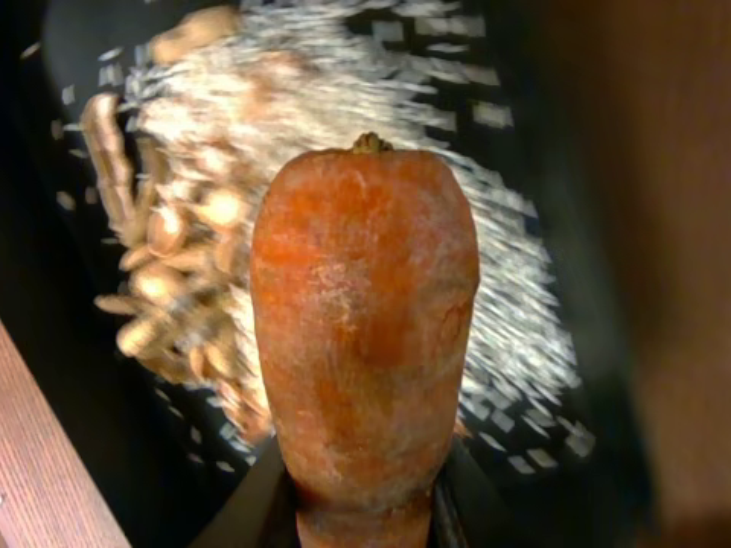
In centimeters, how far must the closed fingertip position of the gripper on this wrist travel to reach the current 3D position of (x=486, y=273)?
10.5

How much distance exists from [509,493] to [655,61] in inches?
6.92

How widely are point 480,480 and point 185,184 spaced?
0.486 ft

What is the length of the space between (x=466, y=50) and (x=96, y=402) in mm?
187

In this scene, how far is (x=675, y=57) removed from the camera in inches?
6.41

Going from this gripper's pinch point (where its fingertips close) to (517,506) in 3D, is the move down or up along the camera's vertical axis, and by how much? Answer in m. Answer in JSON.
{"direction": "down", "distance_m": 0.066}

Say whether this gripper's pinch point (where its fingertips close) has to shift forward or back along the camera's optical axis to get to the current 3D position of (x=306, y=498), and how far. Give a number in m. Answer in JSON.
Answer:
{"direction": "back", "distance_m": 0.020}

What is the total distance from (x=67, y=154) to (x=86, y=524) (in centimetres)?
17.2

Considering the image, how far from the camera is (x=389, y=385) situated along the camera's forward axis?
0.06m

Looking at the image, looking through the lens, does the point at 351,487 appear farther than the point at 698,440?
No

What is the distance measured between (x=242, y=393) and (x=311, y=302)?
0.15 m

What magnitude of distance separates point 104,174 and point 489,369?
16.5 cm

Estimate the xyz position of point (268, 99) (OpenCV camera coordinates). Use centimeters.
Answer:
(-3.3, -5.9, 16.8)

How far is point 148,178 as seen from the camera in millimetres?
182

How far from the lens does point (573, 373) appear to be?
0.632 ft

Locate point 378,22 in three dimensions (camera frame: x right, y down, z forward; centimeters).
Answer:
(0.4, -8.4, 16.4)

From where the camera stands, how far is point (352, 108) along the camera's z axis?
0.17m

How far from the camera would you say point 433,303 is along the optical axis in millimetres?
63

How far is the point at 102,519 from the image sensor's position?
0.23 metres

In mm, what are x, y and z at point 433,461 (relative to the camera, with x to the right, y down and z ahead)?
(10, 28, 74)

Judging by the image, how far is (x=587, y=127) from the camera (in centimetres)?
17.1

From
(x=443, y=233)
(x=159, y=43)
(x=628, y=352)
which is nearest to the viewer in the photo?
(x=443, y=233)

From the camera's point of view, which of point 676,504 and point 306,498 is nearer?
point 306,498

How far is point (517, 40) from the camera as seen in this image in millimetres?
163

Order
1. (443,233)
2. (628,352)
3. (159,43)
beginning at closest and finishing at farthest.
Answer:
(443,233)
(159,43)
(628,352)

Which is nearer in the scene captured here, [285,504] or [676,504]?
[285,504]

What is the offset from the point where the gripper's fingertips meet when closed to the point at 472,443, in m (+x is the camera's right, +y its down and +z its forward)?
(0.045, 0.037, 0.110)
